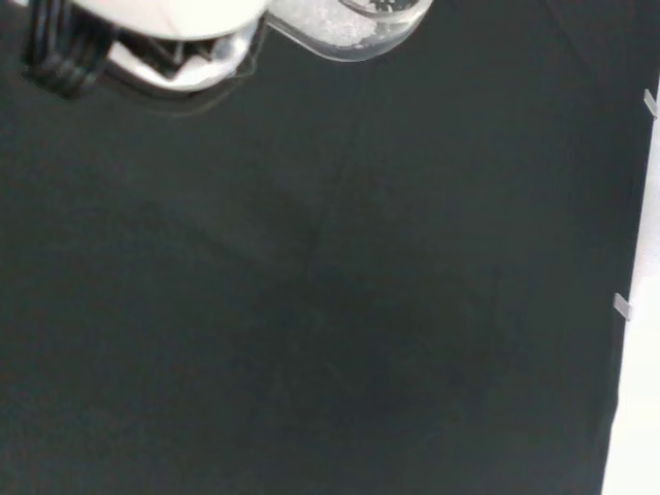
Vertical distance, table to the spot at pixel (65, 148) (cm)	0
